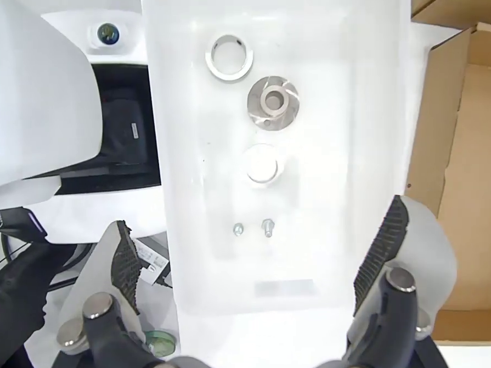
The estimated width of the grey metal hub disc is 2.2 inches.
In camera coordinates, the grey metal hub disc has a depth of 10.5 inches.
